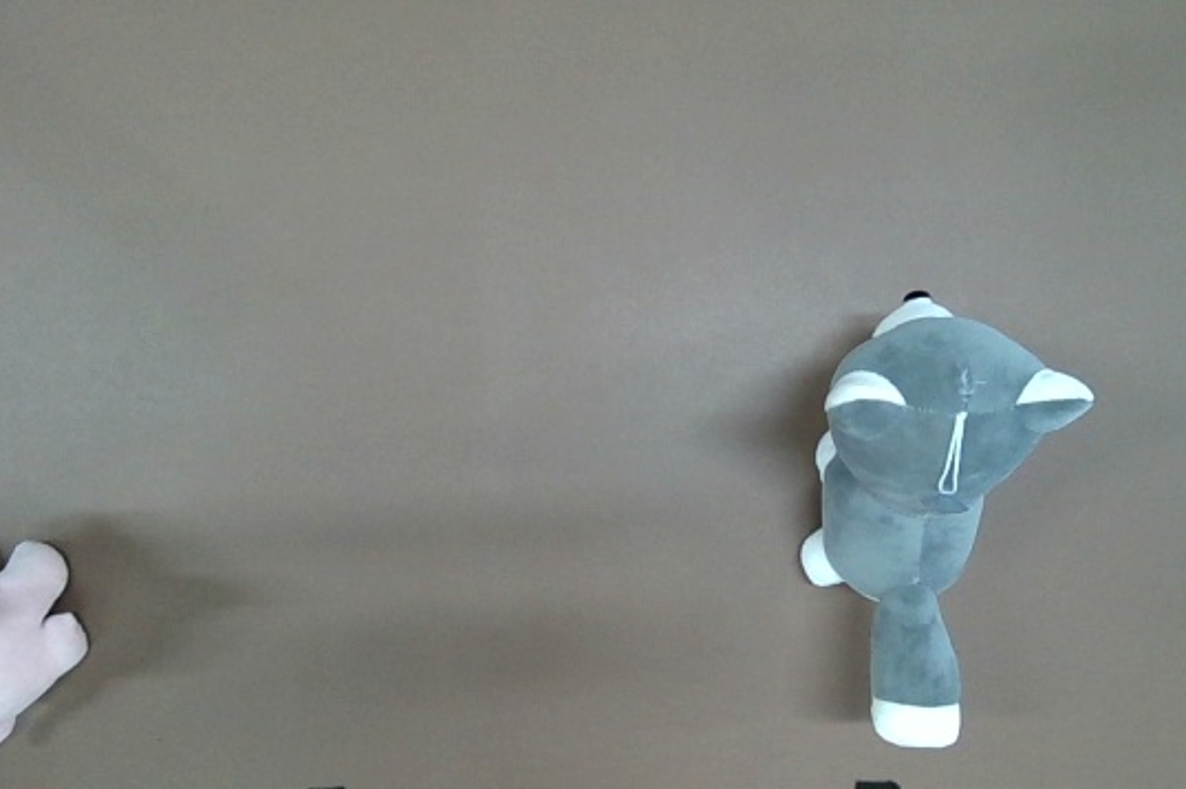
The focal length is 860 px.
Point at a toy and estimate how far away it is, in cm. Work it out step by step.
Pixel: (9, 649)
Opposite edges: (18, 545), (18, 712)
Apparent size = 712 − 545 = 167 px
Physical size ≈ 11.5 cm
Distance from the camera = focal length × physical size / apparent size = 860 × 11.5 / 167 = 59.2 cm
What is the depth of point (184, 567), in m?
0.612
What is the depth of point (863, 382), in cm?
44.7
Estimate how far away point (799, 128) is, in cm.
58.8
